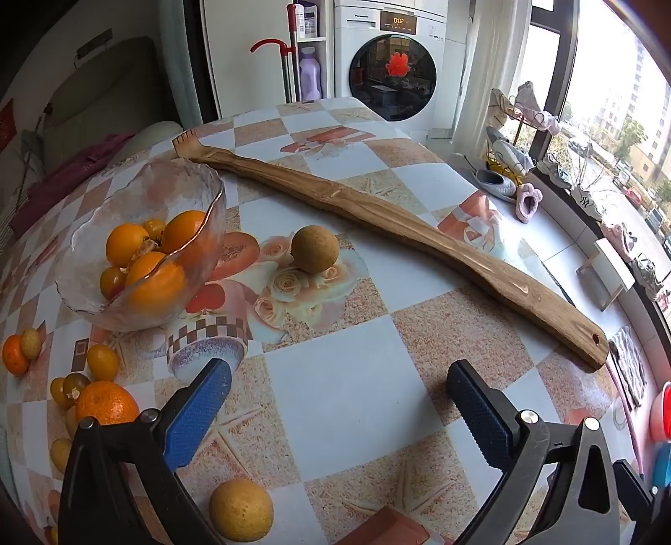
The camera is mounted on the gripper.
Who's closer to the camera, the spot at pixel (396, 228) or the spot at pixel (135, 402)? the spot at pixel (135, 402)
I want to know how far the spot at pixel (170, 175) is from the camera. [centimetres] 15.1 centimetres
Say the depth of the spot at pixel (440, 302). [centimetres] 13.5 centimetres
